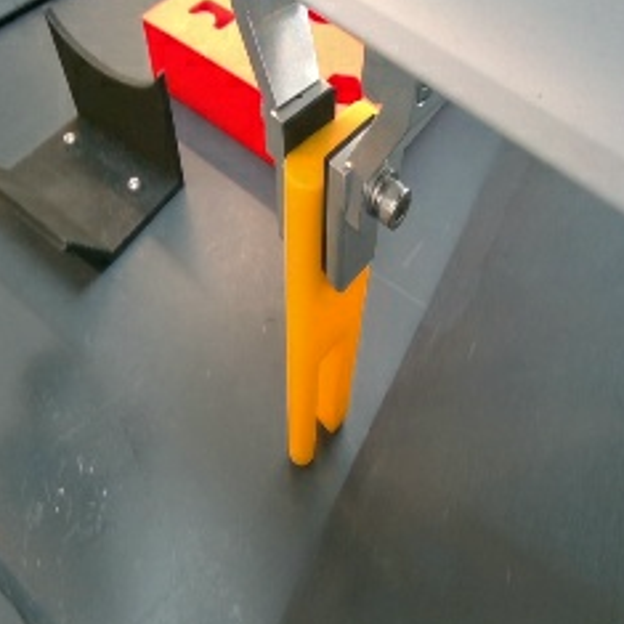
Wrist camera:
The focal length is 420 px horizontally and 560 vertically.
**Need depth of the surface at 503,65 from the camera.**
6.8 centimeters.

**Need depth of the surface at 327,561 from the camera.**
20.3 centimeters.

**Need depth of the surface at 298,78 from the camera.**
12.9 centimeters.

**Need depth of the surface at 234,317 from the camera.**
28.6 centimeters.

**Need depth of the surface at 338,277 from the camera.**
14.3 centimeters.

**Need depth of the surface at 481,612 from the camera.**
14.0 centimeters.

